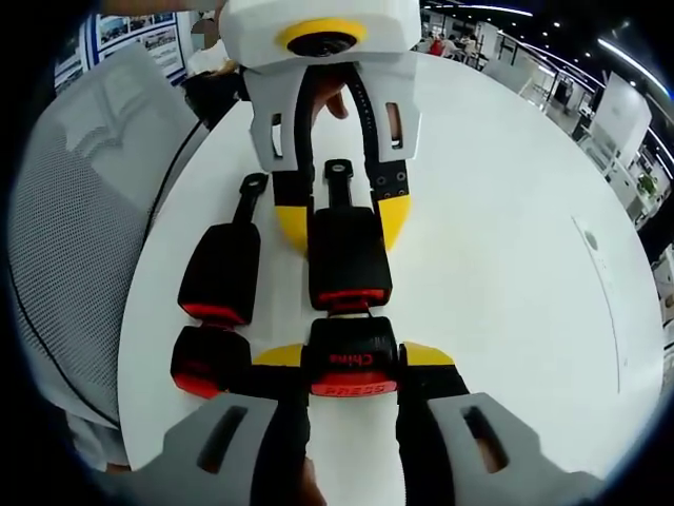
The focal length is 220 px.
Along the camera's viewing axis, how much farther is the point at x=181, y=109 than the point at x=282, y=69? Report lengths in millimeters.
Approx. 148 mm.
What's the distance to the point at x=257, y=97 from the camera position? Report lengths in millimeters.
Approx. 92 mm.
distance camera the point at x=475, y=123
Report lengths in millimeters.
Approx. 320 mm.
What's the distance from my viewpoint to the point at x=439, y=154? Report lengths in millimeters.
Approx. 255 mm.
distance camera the point at x=269, y=104
Report lengths in millimeters.
Approx. 96 mm.
What is the distance between the camera and the point at x=313, y=72? Report lengths in millimeters.
Approx. 91 mm.
Distance between the point at x=181, y=109 and the point at x=282, y=69 please
Report lengths in millimeters.
Approx. 304 mm.
